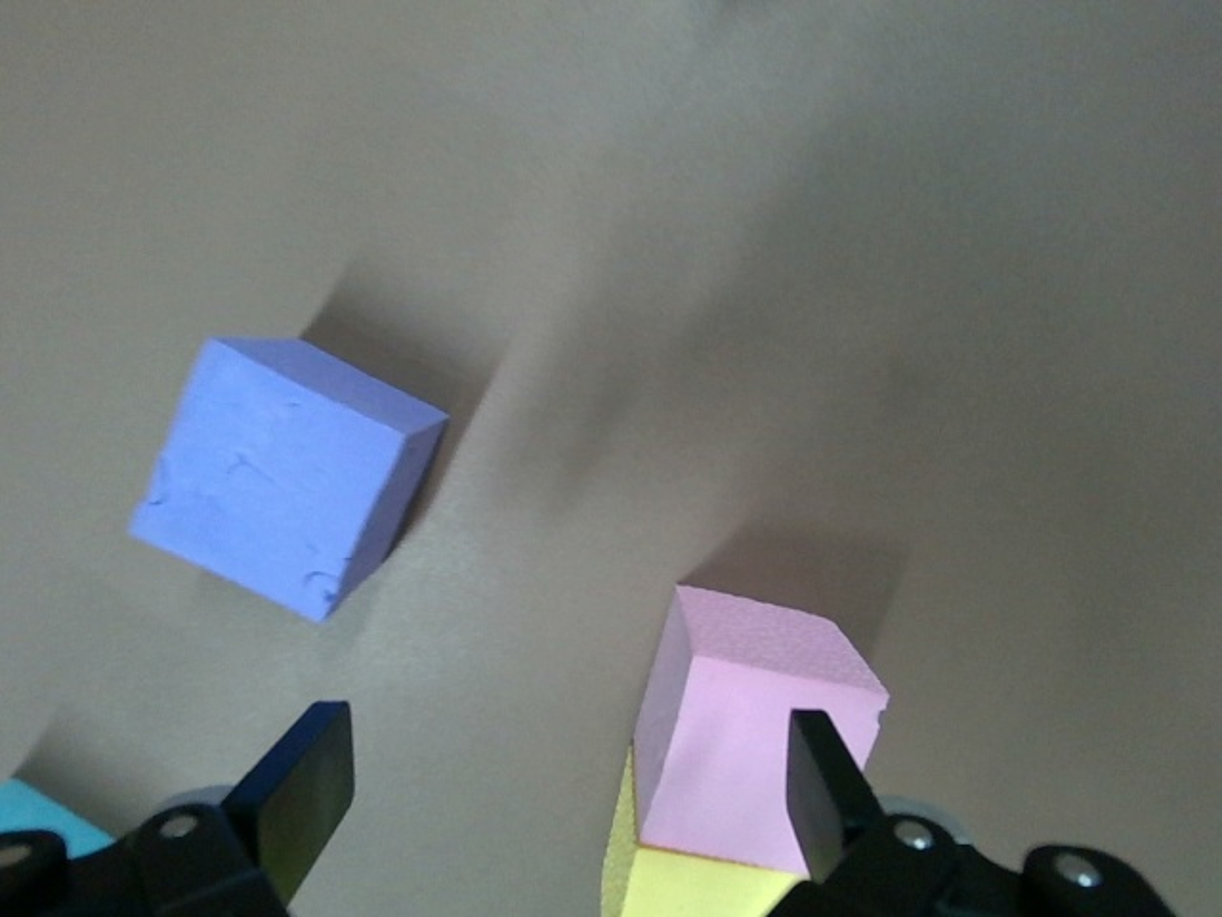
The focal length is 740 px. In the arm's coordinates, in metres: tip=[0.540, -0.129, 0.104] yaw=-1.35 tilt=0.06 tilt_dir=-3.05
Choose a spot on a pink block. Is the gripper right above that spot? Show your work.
Pink block: pixel (739, 663)
Going straight down, the gripper lands at: (591, 592)
Error right in the image ≈ 0.046 m
Error up in the image ≈ -0.004 m
Image right, in the arm's axes = (cos(yaw), sin(yaw)) = (cos(-1.35), sin(-1.35)) = (0.219, -0.976)
Image up, in the arm's axes = (-sin(yaw), cos(yaw)) = (0.976, 0.219)
Move = error right · image right + error up · image up = 0.046 · (0.219, -0.976) + (-0.004) · (0.976, 0.219) = (0.006, -0.046) m
Target = tip + move = (0.540, -0.129) + (0.006, -0.046) = (0.546, -0.175) m
Distance to move = √(0.006² + (-0.046)²) = 0.046 m
Lined up (within 0.02 m)? 0.046 ≥ 0.02, so no
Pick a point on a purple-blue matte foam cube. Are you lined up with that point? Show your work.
Purple-blue matte foam cube: pixel (294, 459)
Going straight down, the gripper lands at: (591, 592)
Error right in the image ≈ -0.078 m
Error up in the image ≈ 0.059 m
Image right, in the arm's axes = (cos(yaw), sin(yaw)) = (cos(-1.35), sin(-1.35)) = (0.219, -0.976)
Image up, in the arm's axes = (-sin(yaw), cos(yaw)) = (0.976, 0.219)
Move = error right · image right + error up · image up = -0.078 · (0.219, -0.976) + 0.059 · (0.976, 0.219) = (0.041, 0.089) m
Target = tip + move = (0.540, -0.129) + (0.041, 0.089) = (0.581, -0.040) m
Distance to move = √(0.041² + 0.089²) = 0.098 m
Lined up (within 0.02 m)? 0.098 ≥ 0.02, so no
